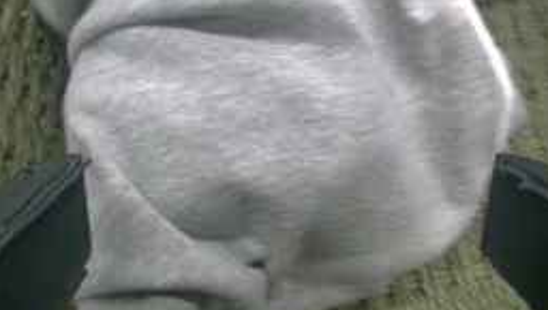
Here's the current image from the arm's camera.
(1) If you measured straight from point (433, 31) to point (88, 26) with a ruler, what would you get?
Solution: About 0.10 m.
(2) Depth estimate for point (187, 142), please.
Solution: About 0.11 m.
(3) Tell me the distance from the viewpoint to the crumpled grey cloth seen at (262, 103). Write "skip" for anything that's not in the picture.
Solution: About 0.11 m.
